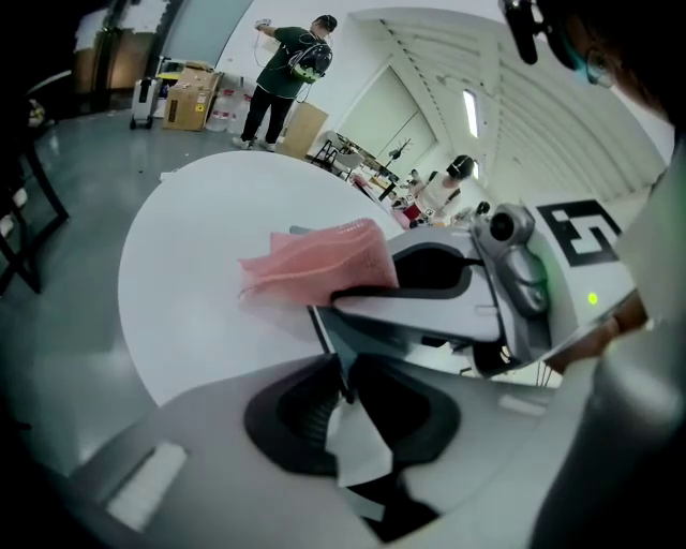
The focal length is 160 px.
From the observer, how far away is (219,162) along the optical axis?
146 millimetres

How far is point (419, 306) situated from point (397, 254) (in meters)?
0.044

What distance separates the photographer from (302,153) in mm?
2922

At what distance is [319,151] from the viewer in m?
2.954

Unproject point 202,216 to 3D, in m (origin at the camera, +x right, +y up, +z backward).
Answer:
(-0.122, 0.047, -0.104)

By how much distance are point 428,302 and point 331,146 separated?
154.09 inches

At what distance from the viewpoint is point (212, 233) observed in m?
0.106

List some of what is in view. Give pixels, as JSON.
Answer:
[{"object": "cloth", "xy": [317, 257]}, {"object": "notebook", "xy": [341, 375]}]

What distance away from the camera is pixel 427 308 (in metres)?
0.091

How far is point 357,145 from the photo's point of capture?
355.5 cm

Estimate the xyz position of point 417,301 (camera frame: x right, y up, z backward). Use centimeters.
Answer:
(4.2, -1.8, -9.3)

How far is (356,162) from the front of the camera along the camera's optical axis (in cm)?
238.9

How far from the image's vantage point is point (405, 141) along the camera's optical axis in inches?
157.71
